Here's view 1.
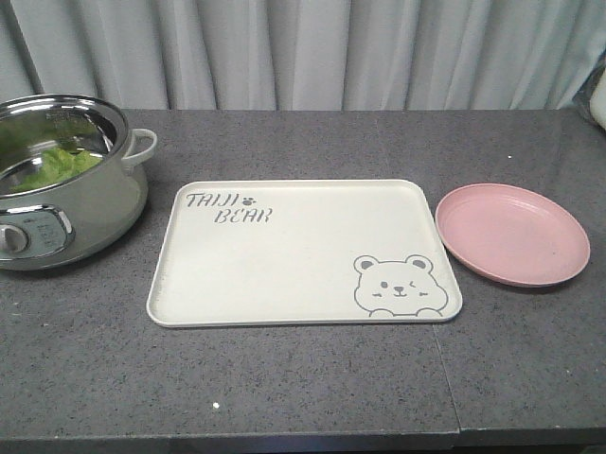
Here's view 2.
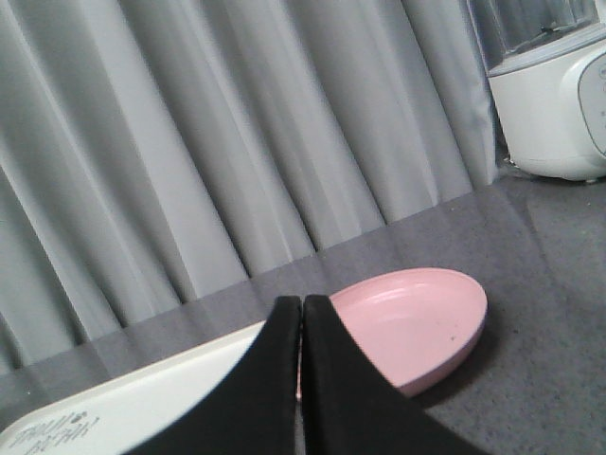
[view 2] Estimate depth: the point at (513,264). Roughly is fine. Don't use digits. Forty-nine centimetres.
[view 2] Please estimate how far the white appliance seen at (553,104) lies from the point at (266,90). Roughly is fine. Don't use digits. Forty-two centimetres.
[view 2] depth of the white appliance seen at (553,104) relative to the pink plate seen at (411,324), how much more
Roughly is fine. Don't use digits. Thirteen centimetres.
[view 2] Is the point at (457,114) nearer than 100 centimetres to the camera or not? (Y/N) Y.
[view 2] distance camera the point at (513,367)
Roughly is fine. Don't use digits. Thirty-four centimetres.
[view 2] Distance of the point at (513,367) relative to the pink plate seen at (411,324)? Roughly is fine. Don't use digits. Eleven centimetres.
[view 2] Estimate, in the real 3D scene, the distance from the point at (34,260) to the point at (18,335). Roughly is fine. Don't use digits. Fifteen centimetres.
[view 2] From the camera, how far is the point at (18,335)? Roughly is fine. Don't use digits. Eighty-seven centimetres.
